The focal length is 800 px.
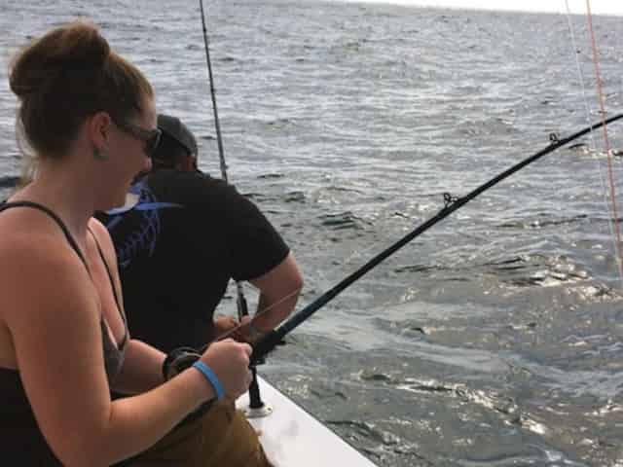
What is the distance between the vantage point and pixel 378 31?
149 ft

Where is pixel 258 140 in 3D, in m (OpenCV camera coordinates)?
(-0.81, -1.43, 12.20)

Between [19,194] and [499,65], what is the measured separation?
2772 centimetres

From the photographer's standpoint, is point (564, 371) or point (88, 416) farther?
point (564, 371)

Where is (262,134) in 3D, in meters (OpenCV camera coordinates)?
(-0.79, -1.59, 12.77)

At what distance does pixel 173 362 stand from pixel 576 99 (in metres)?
18.3

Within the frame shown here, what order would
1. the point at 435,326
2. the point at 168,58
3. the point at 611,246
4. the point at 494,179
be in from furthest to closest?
the point at 168,58 → the point at 611,246 → the point at 435,326 → the point at 494,179

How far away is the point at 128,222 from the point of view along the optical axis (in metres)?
2.26

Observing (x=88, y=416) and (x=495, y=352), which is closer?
(x=88, y=416)

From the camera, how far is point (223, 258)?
238 cm

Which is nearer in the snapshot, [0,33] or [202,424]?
[202,424]

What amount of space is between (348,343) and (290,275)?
248cm

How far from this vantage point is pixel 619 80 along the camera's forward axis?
21.9 m

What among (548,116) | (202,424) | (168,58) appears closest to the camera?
(202,424)

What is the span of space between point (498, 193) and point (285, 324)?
23.7 ft

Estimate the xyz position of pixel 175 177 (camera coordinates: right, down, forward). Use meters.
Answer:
(-0.40, -0.17, 2.36)

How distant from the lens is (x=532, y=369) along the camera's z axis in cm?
468

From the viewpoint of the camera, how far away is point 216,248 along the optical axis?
2354 millimetres

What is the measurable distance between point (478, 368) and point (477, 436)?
31.1 inches

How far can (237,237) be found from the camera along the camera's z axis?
94.0 inches

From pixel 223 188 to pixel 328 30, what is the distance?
138ft

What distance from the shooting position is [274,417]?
9.45 ft

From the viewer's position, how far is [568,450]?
150 inches
